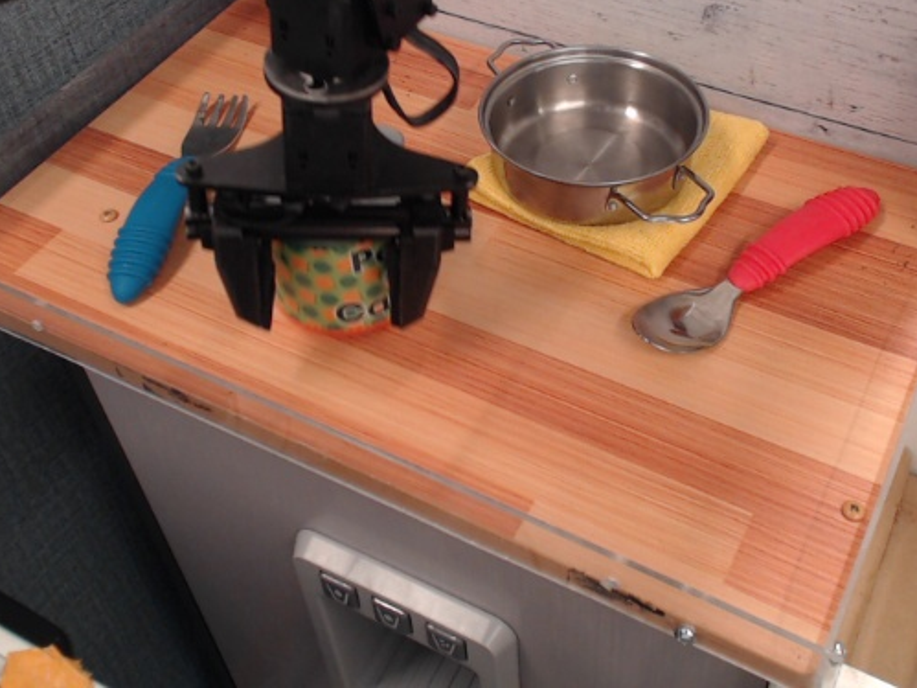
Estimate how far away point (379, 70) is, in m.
0.358
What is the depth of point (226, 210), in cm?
38.8
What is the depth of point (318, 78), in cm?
35.0
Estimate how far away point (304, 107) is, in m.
0.357
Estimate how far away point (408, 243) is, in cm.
39.6
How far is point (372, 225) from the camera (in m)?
0.401
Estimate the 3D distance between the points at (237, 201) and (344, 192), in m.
0.039
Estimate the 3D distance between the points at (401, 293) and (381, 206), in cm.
3.3
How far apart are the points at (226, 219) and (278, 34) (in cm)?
7.5
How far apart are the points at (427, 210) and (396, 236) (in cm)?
1.7
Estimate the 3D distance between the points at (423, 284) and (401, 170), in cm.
4.5
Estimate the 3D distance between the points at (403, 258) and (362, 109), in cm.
6.4
